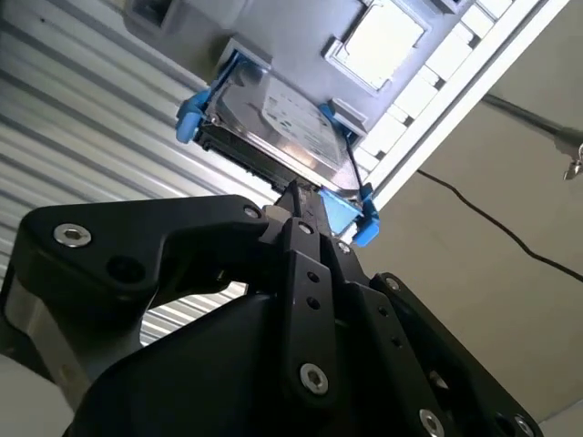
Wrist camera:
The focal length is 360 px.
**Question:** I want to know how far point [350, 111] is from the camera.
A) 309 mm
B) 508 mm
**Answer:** A) 309 mm

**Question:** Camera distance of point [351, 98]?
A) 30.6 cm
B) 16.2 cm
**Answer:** A) 30.6 cm

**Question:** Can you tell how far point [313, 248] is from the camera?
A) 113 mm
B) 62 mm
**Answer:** A) 113 mm

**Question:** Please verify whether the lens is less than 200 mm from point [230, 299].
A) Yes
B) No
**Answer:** B) No

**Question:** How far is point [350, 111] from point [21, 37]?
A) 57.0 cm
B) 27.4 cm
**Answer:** B) 27.4 cm

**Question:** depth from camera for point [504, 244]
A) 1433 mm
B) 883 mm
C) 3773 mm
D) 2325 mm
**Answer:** A) 1433 mm

